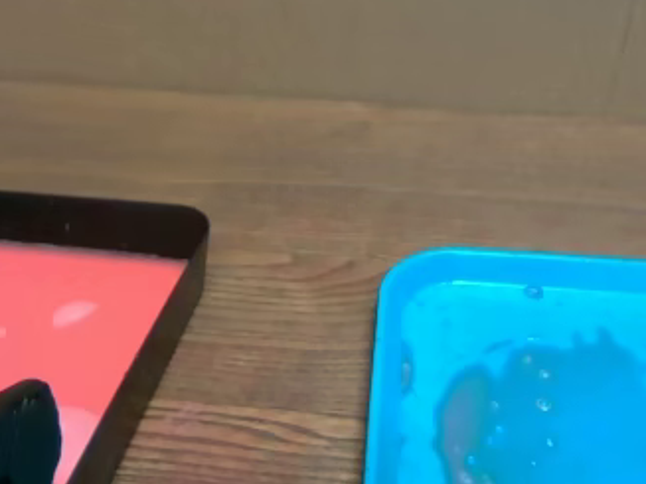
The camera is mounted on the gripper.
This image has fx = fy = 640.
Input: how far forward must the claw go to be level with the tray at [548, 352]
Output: 0.193 meters
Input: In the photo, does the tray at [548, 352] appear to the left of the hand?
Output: No
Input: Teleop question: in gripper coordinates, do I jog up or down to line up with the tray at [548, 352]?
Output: Down
